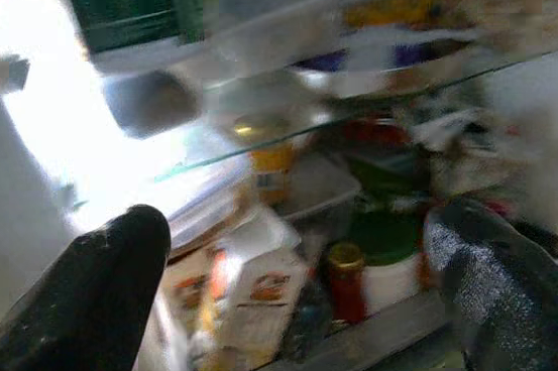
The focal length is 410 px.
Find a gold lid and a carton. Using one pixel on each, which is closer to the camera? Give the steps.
Gold lid: pixel (346, 254), depth ≈ 43.7 cm
Carton: pixel (248, 301), depth ≈ 38.2 cm
Comparison: 38.2 < 43.7
Answer: carton
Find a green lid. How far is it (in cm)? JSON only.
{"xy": [385, 256], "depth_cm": 45.4}
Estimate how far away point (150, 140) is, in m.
0.327
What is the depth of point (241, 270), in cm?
36.4
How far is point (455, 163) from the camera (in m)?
0.465
